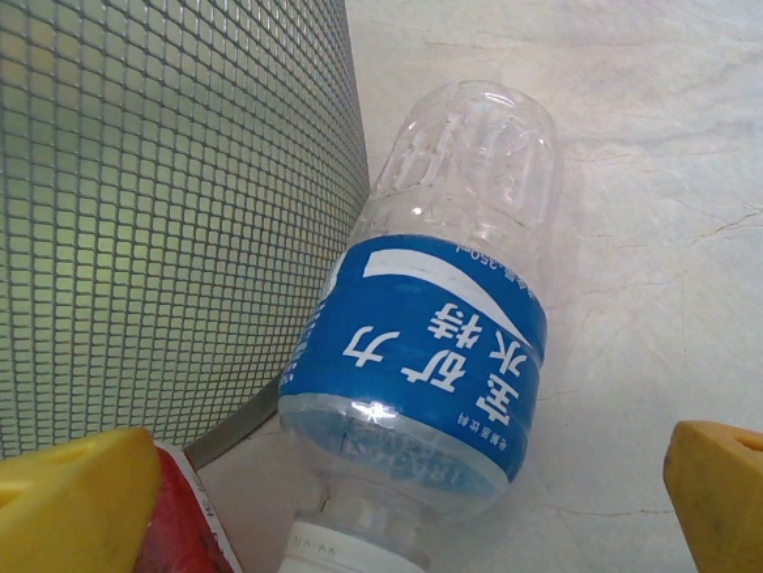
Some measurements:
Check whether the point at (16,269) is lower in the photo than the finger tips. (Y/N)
N
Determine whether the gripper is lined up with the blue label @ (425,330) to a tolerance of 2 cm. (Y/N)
Y
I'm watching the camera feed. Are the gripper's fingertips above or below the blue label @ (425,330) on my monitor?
below
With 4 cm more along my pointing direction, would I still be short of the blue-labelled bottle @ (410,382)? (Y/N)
N
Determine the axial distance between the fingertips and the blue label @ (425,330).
around 26 mm
